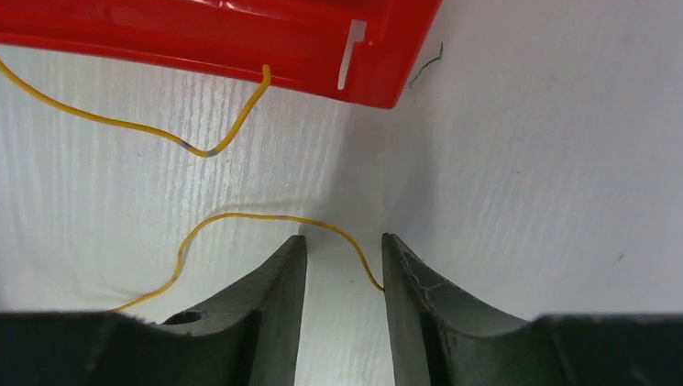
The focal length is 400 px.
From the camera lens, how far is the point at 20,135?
14.3 cm

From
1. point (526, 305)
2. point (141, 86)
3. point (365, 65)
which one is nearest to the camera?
point (365, 65)

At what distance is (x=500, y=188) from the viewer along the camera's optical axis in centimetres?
14.4

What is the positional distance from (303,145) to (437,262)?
69mm

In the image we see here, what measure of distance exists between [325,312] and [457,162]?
3.14 inches

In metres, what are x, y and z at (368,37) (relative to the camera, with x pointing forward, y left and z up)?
(0.087, -0.006, 0.034)

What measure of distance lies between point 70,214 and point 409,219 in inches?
5.12

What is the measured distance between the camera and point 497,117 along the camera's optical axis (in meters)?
0.136

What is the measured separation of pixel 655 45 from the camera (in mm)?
127

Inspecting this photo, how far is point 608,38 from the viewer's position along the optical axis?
12.7 centimetres

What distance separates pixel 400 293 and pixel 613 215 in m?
0.100

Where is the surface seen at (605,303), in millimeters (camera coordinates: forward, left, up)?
(158, -107, -45)

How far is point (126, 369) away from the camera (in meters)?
0.037

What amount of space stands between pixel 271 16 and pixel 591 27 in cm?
10.4

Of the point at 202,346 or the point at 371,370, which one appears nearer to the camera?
the point at 202,346

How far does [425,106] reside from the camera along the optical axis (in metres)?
0.136

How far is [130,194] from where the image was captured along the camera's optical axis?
0.149 metres

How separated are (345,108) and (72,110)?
9.5 centimetres

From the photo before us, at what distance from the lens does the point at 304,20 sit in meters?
0.089

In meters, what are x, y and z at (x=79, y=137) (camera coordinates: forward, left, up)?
(0.143, 0.094, 0.020)

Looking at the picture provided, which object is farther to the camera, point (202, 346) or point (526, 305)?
point (526, 305)

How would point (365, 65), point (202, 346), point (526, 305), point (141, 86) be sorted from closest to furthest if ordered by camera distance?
point (202, 346)
point (365, 65)
point (141, 86)
point (526, 305)

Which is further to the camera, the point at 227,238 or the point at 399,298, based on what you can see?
the point at 227,238
